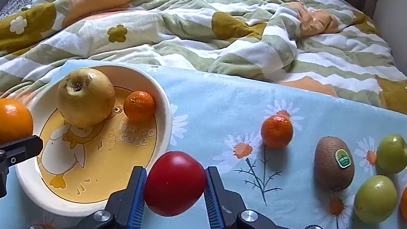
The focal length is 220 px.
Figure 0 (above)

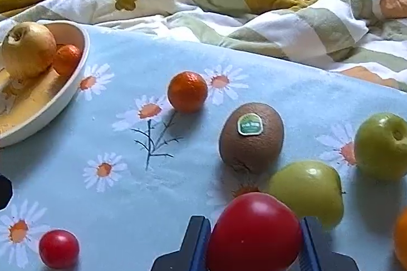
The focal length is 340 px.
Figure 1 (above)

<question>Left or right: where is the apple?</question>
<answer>right</answer>
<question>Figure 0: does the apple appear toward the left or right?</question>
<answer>left</answer>
